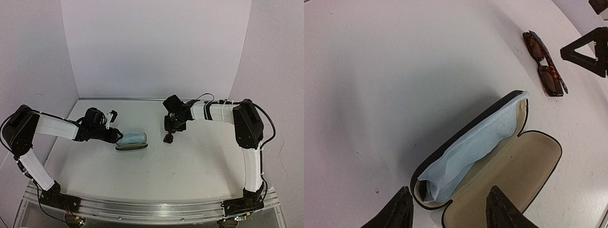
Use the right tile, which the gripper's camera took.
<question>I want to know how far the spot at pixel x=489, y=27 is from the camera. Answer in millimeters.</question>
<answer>265 mm</answer>
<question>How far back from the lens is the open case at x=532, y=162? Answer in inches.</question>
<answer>6.4 in</answer>
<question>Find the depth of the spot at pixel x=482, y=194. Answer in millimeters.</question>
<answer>152 mm</answer>
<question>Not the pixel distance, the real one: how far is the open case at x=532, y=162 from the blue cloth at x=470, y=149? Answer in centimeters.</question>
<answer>8.0 cm</answer>
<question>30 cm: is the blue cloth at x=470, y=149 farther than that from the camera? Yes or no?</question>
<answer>no</answer>
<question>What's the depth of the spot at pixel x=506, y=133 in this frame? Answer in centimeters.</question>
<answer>18.4 cm</answer>
